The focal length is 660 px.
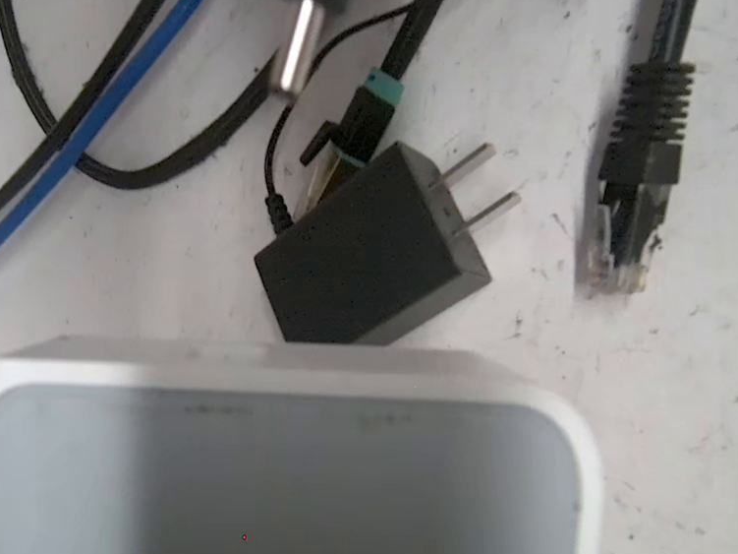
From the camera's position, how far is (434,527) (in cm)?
6.9

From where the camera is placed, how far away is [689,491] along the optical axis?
154 mm

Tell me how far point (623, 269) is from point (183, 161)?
140 mm

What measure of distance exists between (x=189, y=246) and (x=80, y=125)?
6.4 cm

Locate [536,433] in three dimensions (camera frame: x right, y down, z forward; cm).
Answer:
(1.6, 1.5, 7.1)

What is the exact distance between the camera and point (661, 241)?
6.23 inches

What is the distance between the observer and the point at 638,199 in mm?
153

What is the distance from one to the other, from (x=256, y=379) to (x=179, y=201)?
0.574 ft

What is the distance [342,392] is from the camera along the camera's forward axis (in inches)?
2.71

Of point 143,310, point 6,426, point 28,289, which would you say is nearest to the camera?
point 6,426

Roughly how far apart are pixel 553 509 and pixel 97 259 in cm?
21.9

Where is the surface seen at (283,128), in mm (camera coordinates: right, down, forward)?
(-28, -42, 212)

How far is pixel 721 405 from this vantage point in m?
0.153

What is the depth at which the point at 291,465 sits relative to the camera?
67mm

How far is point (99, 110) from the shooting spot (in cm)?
22.6

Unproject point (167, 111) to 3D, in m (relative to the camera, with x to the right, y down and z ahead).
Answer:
(-0.073, -0.054, 0.237)

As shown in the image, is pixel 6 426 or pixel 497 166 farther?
pixel 497 166

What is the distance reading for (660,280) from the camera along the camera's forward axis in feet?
0.529

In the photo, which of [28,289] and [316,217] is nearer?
[316,217]

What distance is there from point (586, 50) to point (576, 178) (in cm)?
2.7

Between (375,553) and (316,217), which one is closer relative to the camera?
(375,553)

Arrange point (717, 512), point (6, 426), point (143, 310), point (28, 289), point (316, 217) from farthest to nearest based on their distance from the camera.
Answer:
point (28, 289) → point (143, 310) → point (316, 217) → point (717, 512) → point (6, 426)
